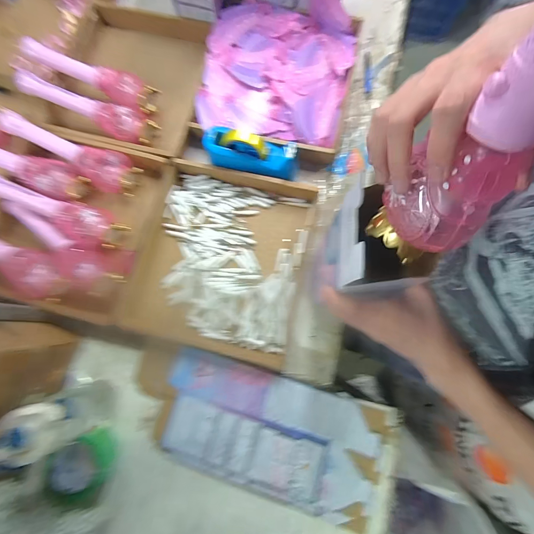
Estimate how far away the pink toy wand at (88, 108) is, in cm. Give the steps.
Opposite edges: (15, 76), (157, 127)
Actual size ≈ 35.3 cm
Apparent size = √((157 − 15)² + (127 − 76)²) = 151 px
Focal length ≈ 300 px
Distance from the camera = focal length × actual size / apparent size = 300 × 35.3 / 151 = 70.1 cm
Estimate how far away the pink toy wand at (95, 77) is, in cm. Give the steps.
Opposite edges: (20, 51), (149, 98)
Actual size ≈ 32.8 cm
Apparent size = √((149 − 20)² + (98 − 51)²) = 137 px
Distance from the camera = focal length × actual size / apparent size = 300 × 32.8 / 137 = 71.8 cm
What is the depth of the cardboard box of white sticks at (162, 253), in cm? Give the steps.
Opposite edges: (232, 171), (198, 347)
Actual size ≈ 38.3 cm
Apparent size = √((232 − 198)² + (347 − 171)²) = 179 px
Distance from the camera = focal length × actual size / apparent size = 300 × 38.3 / 179 = 64.2 cm
